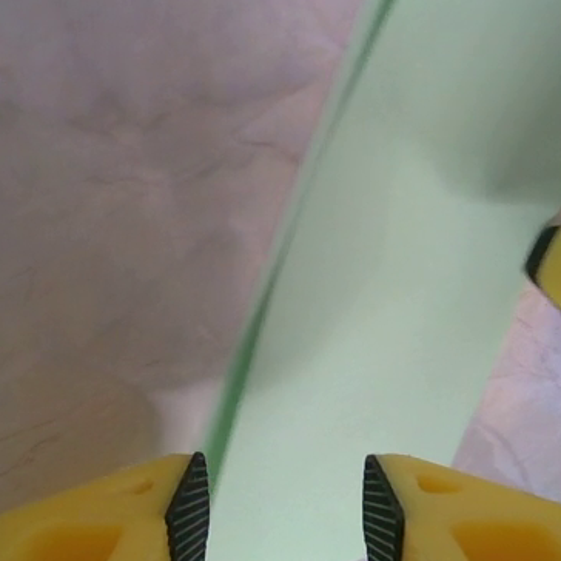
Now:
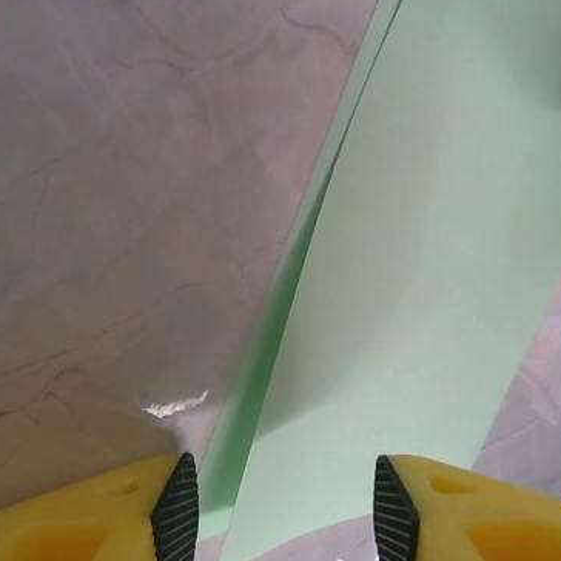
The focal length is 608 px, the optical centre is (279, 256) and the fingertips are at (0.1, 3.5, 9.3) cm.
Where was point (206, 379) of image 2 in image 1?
[172, 443]
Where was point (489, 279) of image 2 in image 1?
[434, 346]
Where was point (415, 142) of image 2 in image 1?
[358, 229]
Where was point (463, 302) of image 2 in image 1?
[412, 367]
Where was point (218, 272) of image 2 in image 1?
[183, 347]
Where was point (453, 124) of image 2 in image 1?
[392, 213]
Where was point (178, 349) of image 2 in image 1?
[147, 416]
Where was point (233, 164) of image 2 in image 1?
[195, 258]
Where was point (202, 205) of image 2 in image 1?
[169, 293]
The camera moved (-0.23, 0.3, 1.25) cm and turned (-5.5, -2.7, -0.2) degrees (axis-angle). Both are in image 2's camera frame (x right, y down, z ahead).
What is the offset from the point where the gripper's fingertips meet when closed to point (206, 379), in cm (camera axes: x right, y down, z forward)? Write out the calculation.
Same point in image 1: (172, 443)
Lens distortion: small
Without the rotation = (172, 443) rotated by (5.5, 2.7, 0.2) degrees = (203, 379)
Parallax in x = 203 − 206 = -3 px, too small to triangulate
Depth by eye ≈ 8.8 cm
Right of the camera = (x − centre x) × depth ÷ focal length = (206 − 279) × 8.8 ÷ 608 = -1.1 cm
Down from the camera = (y − centre y) × depth ÷ focal length = (379 − 256) × 8.8 ÷ 608 = 1.8 cm
From the fingertips = (right, down, depth) − fingertips = (-1.1, 1.8, 8.8) − (0.1, 3.5, 9.3) = (-1.2, -1.7, -0.5) cm
Between the fingers? maybe
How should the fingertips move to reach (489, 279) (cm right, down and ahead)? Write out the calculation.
Same point in image 1: (434, 346)
Lens distortion: small
Without the rotation = (434, 346) rotated by (5.5, 2.7, 0.2) degrees = (463, 288)
Parallax in x = 463 − 489 = -26 px
Pixels from centre = 463 − 279 = 184 px
Depth = (focal length × move right − pixels from centre × move ahead) ÷ parallax = (608 × (-0.23) − 184 × 1.25) ÷ (-26) = (-139.84 − 230) ÷ (-26) = -369.84 ÷ (-26) = 14.2 cm
Right of the camera = (x − centre x) × depth ÷ focal length = (489 − 279) × 14.2 ÷ 608 = 4.9 cm
Down from the camera = (y − centre y) × depth ÷ focal length = (279 − 256) × 14.2 ÷ 608 = 0.5 cm
From the fingertips = (right, down, depth) − fingertips = (4.9, 0.5, 14.2) − (0.1, 3.5, 9.3) = (4.8, -3.0, 4.9) cm
Between the fingers? no
